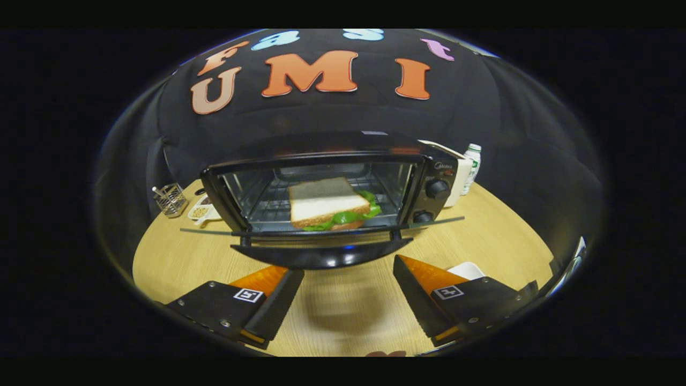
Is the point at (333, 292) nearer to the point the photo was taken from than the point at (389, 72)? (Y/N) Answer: Y
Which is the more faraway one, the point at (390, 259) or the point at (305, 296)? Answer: the point at (390, 259)
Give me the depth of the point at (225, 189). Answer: 212 millimetres
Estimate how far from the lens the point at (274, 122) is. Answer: 571 millimetres
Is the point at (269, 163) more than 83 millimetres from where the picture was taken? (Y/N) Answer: Y
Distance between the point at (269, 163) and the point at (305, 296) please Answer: 224 millimetres
